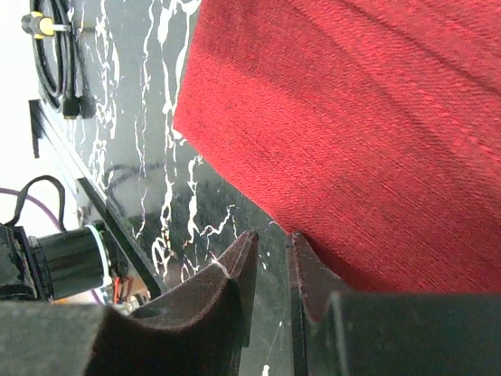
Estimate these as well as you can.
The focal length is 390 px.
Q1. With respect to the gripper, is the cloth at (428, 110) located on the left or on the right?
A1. right

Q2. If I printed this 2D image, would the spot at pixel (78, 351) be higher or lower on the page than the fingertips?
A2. lower

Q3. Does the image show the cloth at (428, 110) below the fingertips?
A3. no

